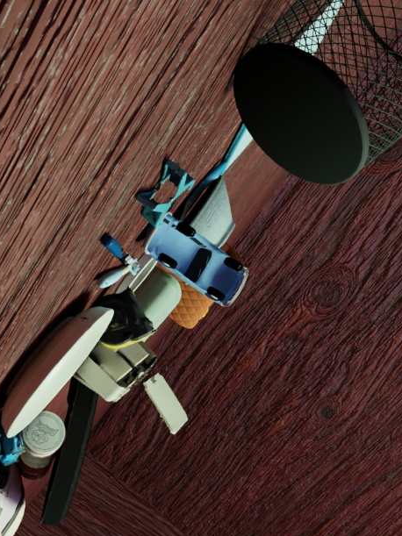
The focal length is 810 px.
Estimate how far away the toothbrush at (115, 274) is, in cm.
93.0
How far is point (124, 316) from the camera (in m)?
0.97
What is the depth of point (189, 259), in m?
0.94
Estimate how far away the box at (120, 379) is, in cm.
105.7
